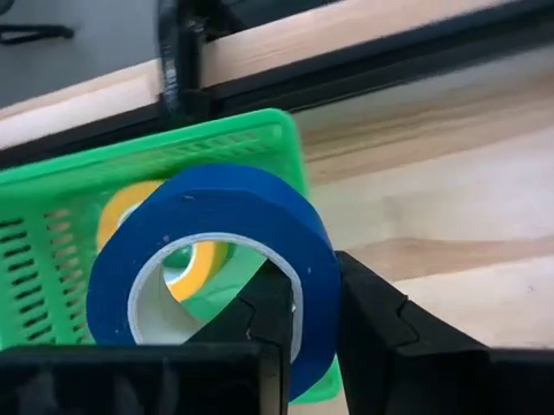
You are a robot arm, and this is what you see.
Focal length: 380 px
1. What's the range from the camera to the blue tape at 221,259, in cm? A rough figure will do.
17
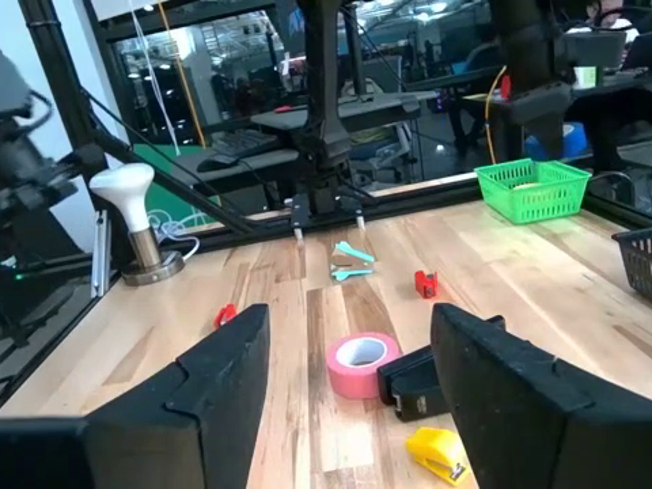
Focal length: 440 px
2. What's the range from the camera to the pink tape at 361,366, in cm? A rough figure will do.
35
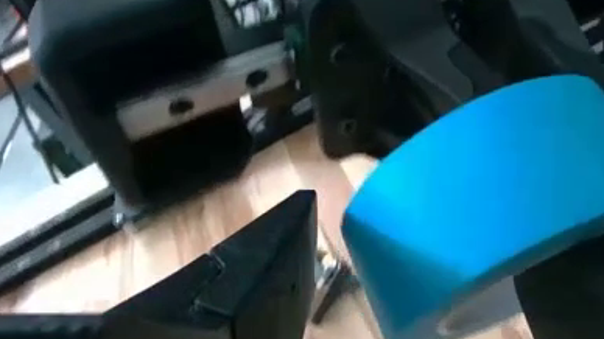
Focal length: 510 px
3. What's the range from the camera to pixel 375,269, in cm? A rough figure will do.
9
